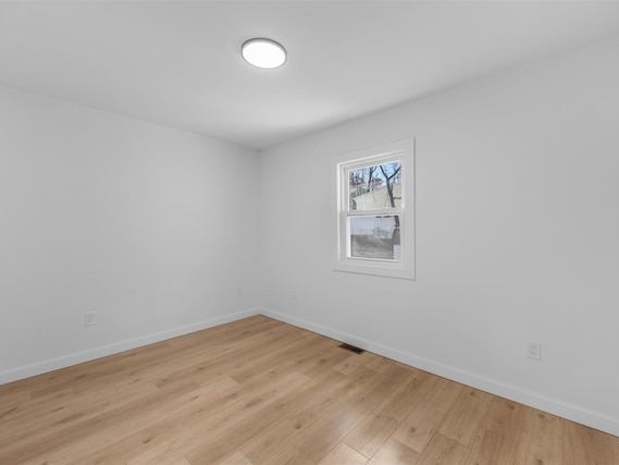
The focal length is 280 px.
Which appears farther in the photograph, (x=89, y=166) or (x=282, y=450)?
(x=89, y=166)

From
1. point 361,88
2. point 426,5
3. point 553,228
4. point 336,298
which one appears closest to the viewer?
point 426,5

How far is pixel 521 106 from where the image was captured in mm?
2042

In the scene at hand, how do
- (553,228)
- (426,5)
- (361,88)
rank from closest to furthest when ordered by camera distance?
1. (426,5)
2. (553,228)
3. (361,88)

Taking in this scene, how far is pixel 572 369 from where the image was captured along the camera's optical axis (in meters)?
1.85

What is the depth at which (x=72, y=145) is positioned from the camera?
271 cm

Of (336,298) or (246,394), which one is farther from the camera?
(336,298)

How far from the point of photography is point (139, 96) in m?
2.56

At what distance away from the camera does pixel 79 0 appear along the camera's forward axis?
150cm

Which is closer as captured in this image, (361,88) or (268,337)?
(361,88)

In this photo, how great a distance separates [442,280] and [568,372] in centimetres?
97

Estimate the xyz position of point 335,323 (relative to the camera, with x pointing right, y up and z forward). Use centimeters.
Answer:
(31, -107, 331)

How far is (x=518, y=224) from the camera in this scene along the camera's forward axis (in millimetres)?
2067

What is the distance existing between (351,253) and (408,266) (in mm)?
803

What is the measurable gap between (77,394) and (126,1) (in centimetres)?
271

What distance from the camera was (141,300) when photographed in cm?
315

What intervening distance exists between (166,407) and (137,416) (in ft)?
0.59

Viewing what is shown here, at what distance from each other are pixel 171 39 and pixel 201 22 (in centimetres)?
29

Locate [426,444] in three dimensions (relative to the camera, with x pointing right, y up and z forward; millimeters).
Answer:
(695, -1251, 1659)

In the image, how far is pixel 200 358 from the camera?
9.26 feet

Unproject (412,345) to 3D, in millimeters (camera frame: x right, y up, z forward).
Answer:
(970, -1060, 2636)

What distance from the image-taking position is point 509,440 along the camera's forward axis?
1.68 metres

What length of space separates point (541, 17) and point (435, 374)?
8.55 feet
